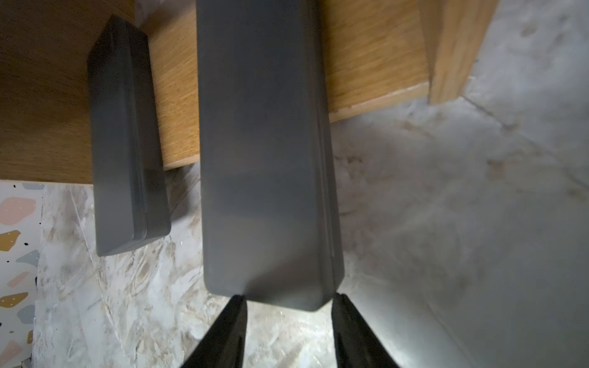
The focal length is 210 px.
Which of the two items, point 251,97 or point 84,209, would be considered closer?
point 251,97

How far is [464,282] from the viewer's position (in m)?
0.09

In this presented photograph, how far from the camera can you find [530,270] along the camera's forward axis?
0.08 m

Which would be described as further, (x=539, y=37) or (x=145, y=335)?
(x=145, y=335)

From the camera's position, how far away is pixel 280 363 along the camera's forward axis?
0.13 m

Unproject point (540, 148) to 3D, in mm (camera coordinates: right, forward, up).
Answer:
(96, 85, 13)

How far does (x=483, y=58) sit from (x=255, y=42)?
10.3cm

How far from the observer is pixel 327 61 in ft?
0.35

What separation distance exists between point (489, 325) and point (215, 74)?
16.8 centimetres

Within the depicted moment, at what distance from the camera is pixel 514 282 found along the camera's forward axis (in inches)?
3.38

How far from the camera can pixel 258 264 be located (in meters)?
0.09

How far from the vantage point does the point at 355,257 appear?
0.382 feet

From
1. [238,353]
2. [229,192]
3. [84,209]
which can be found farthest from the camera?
[84,209]

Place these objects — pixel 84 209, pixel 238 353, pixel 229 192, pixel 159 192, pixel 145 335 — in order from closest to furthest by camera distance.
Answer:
pixel 238 353, pixel 229 192, pixel 159 192, pixel 145 335, pixel 84 209

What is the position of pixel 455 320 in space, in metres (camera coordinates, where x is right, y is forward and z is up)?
(0.071, 0.094, -0.056)

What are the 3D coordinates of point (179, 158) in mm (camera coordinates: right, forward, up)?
(-96, 173, 19)

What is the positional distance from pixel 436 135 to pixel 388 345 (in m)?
0.10

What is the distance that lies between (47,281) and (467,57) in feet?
2.18

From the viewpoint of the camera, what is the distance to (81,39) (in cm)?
22.0

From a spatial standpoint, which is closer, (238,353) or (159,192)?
(238,353)

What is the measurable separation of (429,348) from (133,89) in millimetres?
262

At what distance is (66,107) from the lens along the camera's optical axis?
207mm

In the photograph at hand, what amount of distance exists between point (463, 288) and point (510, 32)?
10.3cm
